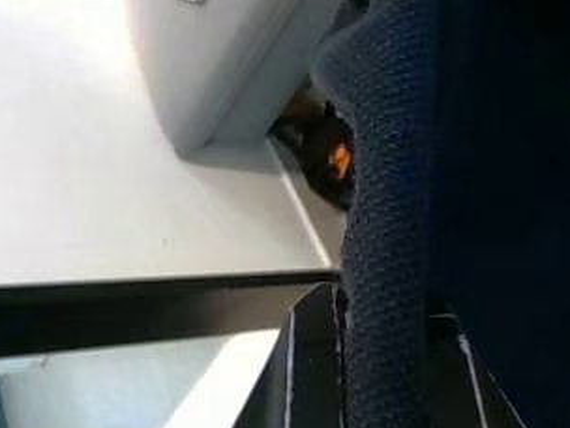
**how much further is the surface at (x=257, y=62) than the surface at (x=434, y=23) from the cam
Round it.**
~108 cm

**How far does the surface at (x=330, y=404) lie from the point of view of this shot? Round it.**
~7 cm

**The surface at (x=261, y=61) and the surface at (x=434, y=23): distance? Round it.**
~110 cm

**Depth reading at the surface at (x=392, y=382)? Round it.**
~7 cm

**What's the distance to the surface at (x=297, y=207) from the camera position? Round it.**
~133 cm

